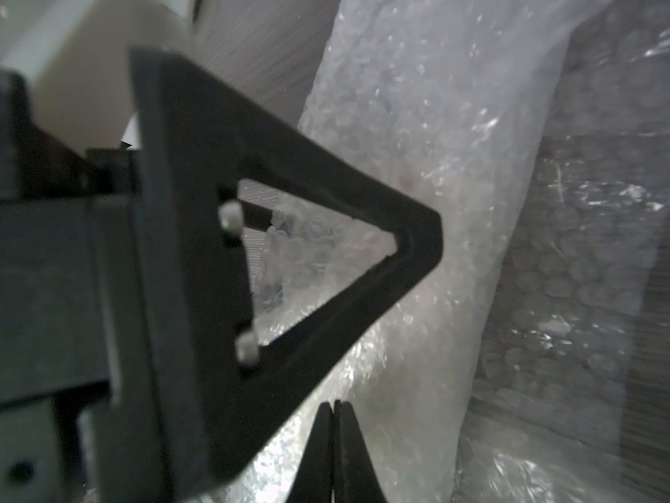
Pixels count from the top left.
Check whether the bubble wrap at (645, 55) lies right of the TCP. Yes
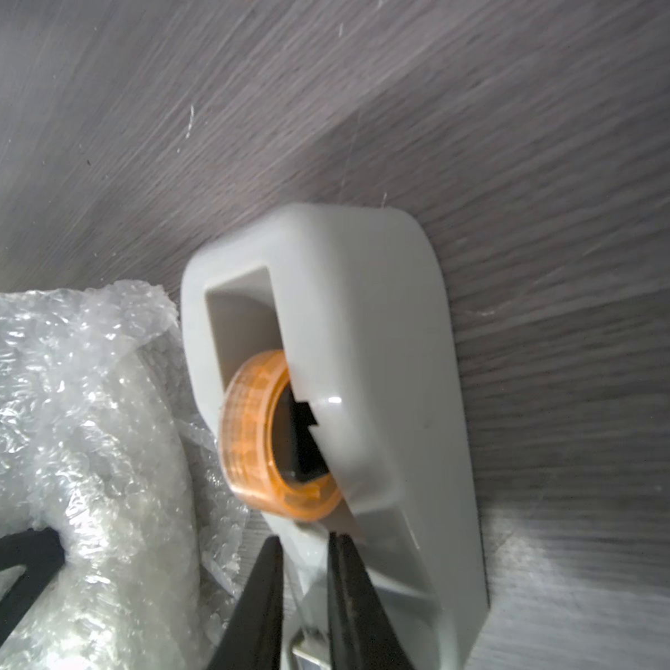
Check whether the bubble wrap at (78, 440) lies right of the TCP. No
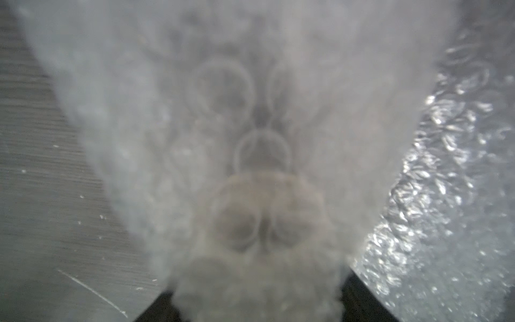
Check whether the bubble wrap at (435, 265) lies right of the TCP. Yes
